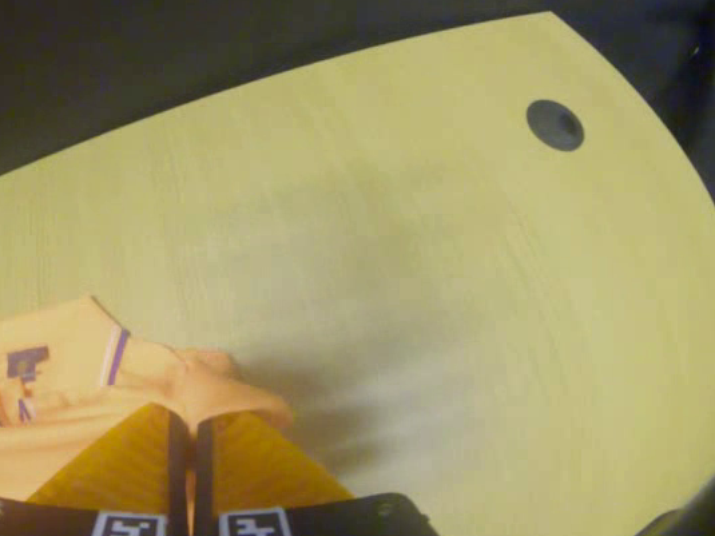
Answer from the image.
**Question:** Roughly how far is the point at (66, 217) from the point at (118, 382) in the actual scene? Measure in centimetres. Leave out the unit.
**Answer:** 17.0

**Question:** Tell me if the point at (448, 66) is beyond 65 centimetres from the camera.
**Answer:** Nope

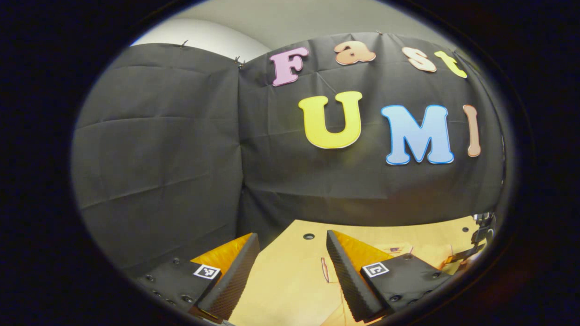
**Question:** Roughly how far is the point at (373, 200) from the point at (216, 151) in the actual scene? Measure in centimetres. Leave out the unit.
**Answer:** 97.6

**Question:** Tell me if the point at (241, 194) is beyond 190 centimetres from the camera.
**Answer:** Nope

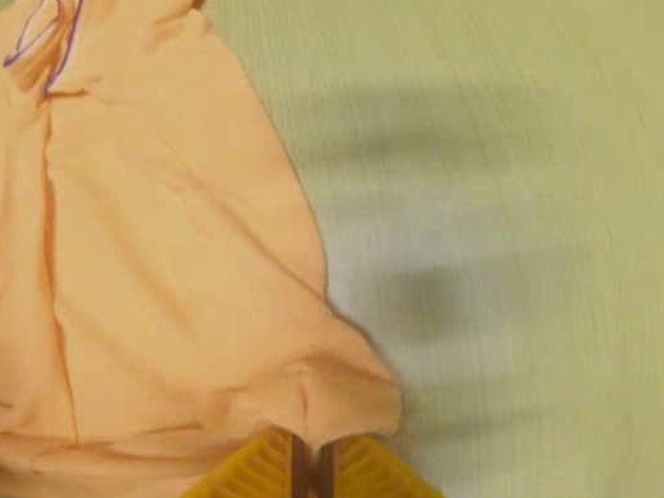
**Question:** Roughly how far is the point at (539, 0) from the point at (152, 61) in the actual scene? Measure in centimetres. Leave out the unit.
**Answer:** 24.5

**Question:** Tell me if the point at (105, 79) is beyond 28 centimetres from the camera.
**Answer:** Nope

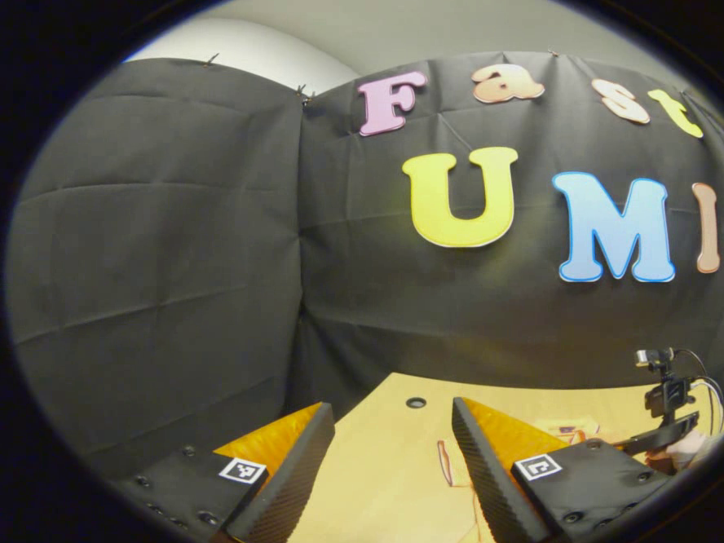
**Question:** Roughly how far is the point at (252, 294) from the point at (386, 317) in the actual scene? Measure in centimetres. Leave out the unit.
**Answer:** 49.5

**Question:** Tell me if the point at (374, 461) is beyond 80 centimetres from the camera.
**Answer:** Nope

